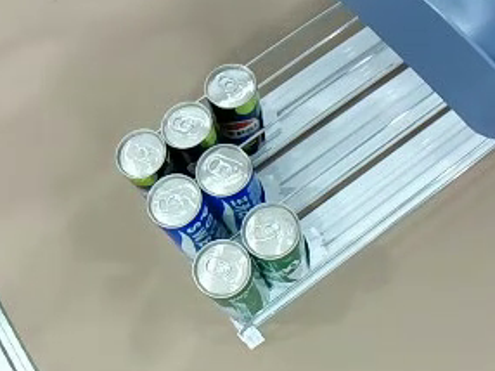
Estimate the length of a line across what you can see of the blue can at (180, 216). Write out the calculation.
Actual span ≈ 4.4 cm
Opposite edges: (164, 228), (204, 201)
Span in the image = √((204 − 164)² + (228 − 201)²) = 48 px
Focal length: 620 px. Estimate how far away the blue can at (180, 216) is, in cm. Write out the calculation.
Depth = focal length × actual span / span in the image = 620 × 4.4 / 48 = 56.8 cm
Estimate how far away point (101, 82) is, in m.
0.776
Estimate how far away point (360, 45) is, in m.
0.730
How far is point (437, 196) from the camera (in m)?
0.674
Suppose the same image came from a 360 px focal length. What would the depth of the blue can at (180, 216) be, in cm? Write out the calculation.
Depth = focal length × actual span / span in the image = 360 × 4.4 / 48 = 33.0 cm
